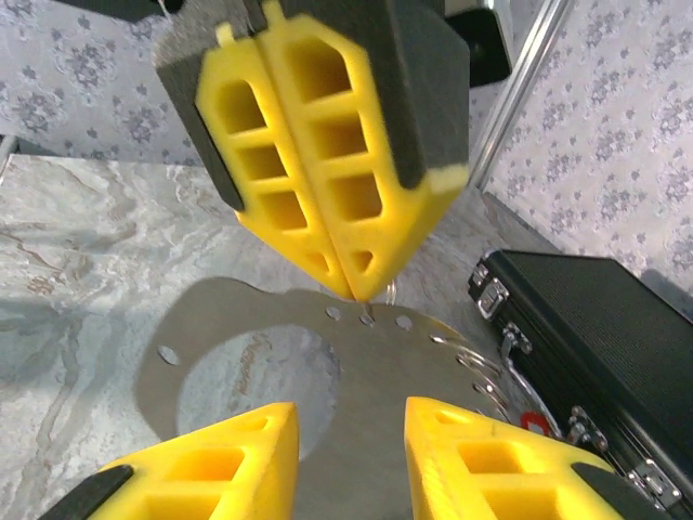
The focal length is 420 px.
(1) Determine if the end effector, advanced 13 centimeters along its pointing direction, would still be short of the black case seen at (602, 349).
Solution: Yes.
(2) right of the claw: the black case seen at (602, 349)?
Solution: Yes.
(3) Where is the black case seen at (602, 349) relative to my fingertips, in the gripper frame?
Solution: 21.3 centimeters to the right, 14.5 centimeters down, 21.6 centimeters forward.
